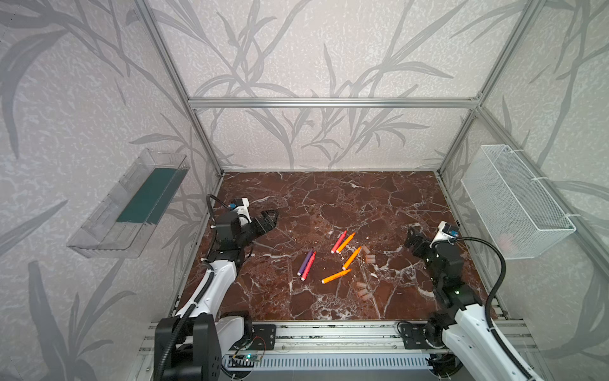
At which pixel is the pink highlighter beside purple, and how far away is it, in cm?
(312, 260), 91.6 cm
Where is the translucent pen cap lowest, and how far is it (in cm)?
(363, 293), 84.1 cm
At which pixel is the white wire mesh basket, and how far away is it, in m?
(516, 223), 0.785 m
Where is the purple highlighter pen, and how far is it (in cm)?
(308, 255), 93.4 cm
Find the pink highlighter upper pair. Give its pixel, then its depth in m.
(344, 233), 0.999 m
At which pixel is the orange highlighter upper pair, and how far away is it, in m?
(338, 250), 0.941 m
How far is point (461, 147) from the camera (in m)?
1.12
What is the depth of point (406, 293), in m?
0.84
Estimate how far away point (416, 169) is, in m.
1.29
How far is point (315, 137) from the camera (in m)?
1.13
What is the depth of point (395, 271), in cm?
89.8
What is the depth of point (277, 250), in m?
0.95
